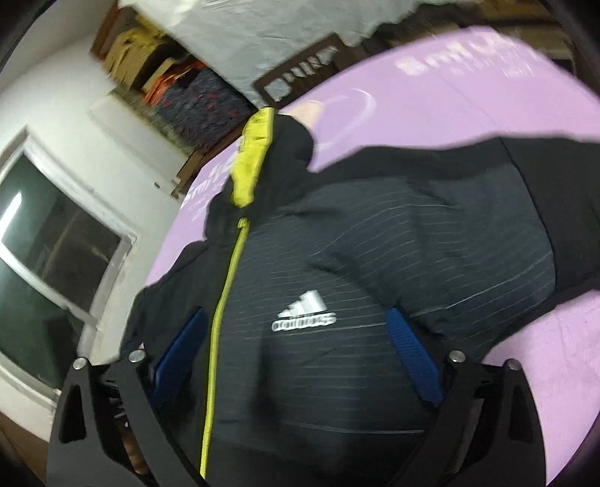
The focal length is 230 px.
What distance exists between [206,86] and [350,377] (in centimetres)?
141.4

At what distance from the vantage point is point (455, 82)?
6.99 inches

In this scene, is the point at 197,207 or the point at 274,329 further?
the point at 197,207

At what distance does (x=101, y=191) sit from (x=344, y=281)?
138.3cm

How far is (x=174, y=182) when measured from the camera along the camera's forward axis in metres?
1.253

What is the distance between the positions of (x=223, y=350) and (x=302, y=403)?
0.094 m

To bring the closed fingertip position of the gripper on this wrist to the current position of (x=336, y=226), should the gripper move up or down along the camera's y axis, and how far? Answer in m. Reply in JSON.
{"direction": "up", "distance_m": 0.050}

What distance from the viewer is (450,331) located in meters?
0.084

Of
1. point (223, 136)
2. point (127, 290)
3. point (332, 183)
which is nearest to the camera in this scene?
point (332, 183)

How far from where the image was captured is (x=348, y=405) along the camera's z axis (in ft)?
0.309

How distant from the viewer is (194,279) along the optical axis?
27.9 cm

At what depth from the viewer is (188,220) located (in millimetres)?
477

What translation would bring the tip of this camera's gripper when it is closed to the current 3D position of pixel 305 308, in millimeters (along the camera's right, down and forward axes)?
(4, 4, 20)

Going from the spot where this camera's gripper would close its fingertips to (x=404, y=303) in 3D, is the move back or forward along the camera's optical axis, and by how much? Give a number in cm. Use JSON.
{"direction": "back", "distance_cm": 2.6}

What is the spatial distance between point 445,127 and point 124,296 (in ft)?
4.490

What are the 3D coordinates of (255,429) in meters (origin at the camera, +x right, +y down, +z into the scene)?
(-0.028, 0.121, 0.115)

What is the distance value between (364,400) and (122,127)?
160.7cm

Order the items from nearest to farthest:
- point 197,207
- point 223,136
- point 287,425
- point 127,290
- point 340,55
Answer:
point 287,425 → point 197,207 → point 340,55 → point 127,290 → point 223,136

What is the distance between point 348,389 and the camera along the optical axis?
9.9 centimetres

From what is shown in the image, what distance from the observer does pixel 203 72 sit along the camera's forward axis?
0.920 m

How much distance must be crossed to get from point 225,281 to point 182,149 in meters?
1.459

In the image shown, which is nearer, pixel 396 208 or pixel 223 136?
pixel 396 208

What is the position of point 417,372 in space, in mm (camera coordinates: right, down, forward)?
(48, 51, 74)

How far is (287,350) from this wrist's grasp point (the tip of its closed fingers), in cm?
3.3

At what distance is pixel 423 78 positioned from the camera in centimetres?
21.8

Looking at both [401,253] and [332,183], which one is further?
[332,183]

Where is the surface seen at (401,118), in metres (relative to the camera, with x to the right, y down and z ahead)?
(0.114, -0.139, 0.206)
